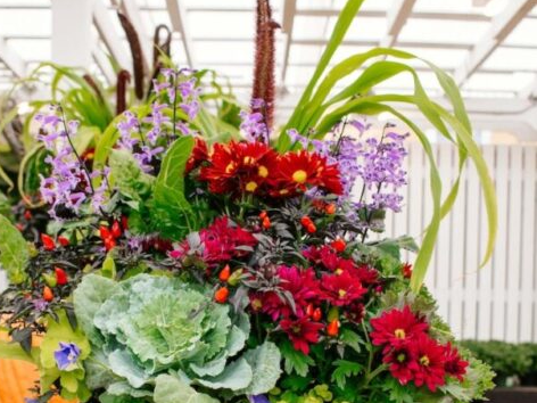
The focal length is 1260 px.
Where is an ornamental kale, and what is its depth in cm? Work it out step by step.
Location: (170, 347)
Edges: (74, 306), (272, 386)
Apparent size = sqrt((272 - 74)^2 + (386 - 306)^2) = 214 px
True size: about 25.1 cm
Depth = focal length * true size / apparent size = 1260 * 25.1 / 214 = 147.8 cm
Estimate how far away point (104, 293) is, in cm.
152.9
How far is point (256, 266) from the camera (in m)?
1.514
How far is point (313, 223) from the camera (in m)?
1.562
